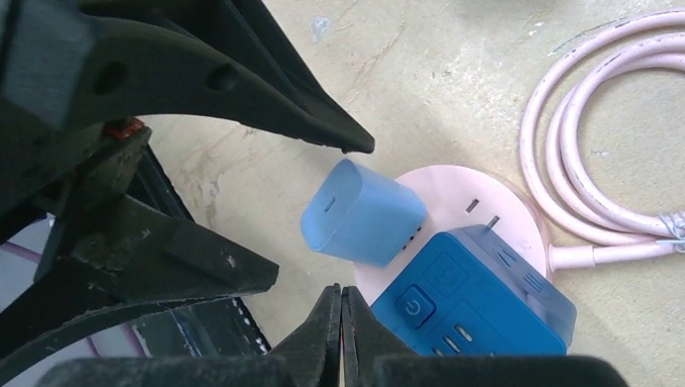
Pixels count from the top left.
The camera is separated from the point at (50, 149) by 0.114 m.
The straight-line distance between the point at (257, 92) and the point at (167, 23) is 0.028 m.
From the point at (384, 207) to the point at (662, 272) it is 0.129 m.
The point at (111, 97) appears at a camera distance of 0.089 m.
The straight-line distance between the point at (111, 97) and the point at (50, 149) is 0.039 m.
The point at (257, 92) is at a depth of 0.125 m.
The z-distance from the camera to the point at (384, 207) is 0.199 m.
